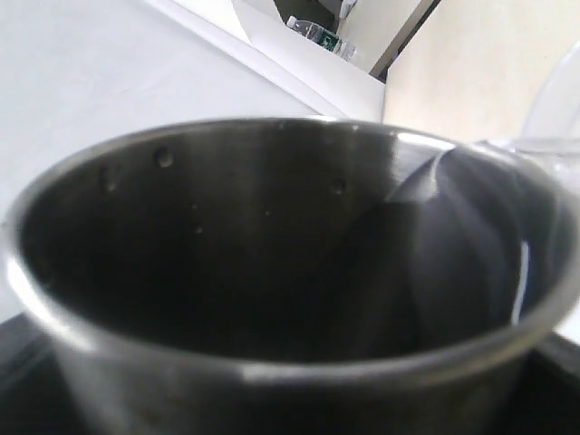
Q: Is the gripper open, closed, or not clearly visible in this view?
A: Not clearly visible
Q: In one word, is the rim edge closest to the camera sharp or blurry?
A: Blurry
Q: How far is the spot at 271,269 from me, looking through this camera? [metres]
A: 0.147
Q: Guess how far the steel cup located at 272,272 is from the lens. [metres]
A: 0.148
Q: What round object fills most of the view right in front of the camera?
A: It is a dark, shiny, cup-like container with an open top.
